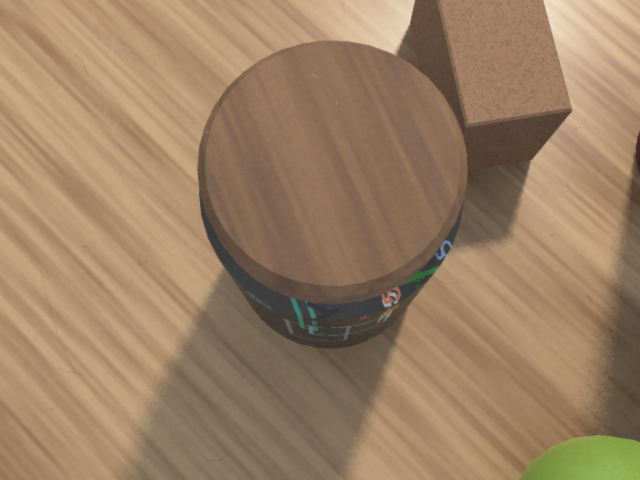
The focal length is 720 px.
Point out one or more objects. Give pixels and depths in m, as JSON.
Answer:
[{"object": "box", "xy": [494, 74], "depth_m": 0.229}]

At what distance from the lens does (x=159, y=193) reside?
0.27 m

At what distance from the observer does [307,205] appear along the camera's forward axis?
15.7 cm

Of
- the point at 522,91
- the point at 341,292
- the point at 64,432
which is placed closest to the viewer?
the point at 341,292

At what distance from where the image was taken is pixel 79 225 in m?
0.27

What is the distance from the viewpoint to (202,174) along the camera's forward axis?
0.16 m

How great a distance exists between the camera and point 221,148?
0.526ft

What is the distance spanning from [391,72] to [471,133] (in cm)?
7.5

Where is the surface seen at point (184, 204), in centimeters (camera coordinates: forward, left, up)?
(26.8, 5.0, 1.3)

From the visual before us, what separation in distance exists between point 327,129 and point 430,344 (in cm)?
11.9

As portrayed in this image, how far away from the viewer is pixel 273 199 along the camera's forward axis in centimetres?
15.7

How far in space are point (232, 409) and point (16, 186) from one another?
11.6 centimetres

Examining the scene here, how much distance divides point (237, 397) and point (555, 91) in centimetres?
14.7

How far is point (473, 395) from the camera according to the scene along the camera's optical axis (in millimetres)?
252

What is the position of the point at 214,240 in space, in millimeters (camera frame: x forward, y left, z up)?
(175, 25, 0)

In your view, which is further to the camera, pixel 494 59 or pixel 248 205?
pixel 494 59

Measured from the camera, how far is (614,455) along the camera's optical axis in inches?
8.06

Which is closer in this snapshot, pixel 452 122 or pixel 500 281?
pixel 452 122
